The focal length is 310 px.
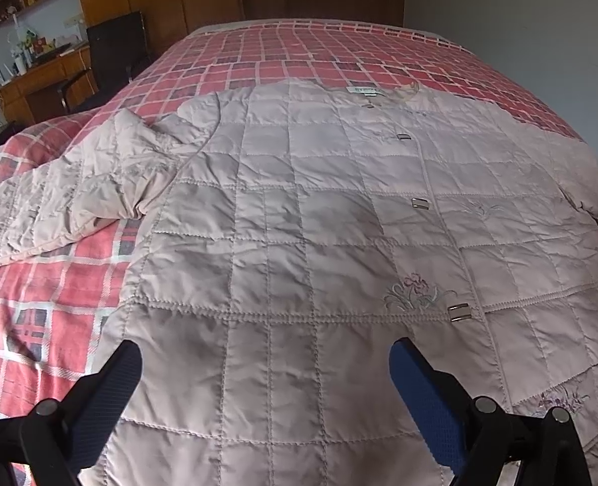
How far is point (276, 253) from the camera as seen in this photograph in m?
0.19

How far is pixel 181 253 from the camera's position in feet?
0.60

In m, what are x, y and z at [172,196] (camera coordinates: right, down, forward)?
(-0.098, -0.037, 0.224)

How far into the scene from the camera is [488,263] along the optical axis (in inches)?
7.59

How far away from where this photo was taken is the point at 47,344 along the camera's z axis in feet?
0.51

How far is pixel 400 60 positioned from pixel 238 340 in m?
0.67

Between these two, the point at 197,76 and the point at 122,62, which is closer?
the point at 197,76

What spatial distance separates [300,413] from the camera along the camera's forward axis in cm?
12.8

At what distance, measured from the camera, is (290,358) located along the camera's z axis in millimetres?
147

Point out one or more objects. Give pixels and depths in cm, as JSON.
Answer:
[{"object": "dark chair", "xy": [113, 51], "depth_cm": 149.9}, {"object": "desk", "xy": [43, 78], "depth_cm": 158.4}, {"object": "red plaid bedspread", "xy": [316, 55], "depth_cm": 54.7}]

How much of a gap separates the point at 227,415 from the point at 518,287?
20.2 cm

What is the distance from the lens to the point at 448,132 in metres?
0.33

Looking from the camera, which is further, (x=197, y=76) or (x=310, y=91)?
(x=197, y=76)

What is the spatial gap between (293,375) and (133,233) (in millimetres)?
177

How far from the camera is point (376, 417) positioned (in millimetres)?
126

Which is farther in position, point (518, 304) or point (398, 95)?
point (398, 95)

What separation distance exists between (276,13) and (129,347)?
2471mm

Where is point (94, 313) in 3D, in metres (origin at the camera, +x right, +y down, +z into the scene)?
(-0.139, 0.048, 0.175)
